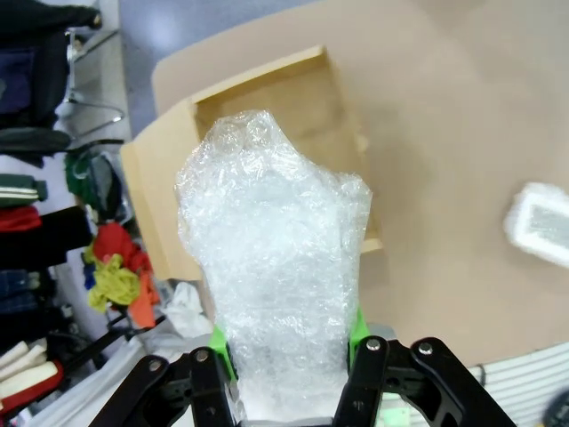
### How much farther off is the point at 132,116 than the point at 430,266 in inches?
Approx. 43.6 inches.

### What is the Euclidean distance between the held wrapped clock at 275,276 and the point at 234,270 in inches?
Approx. 0.6 inches.

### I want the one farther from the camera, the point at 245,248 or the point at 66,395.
The point at 66,395.

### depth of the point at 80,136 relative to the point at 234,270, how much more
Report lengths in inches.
Approx. 60.2 inches.

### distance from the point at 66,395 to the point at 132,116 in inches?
Approx. 59.6 inches.

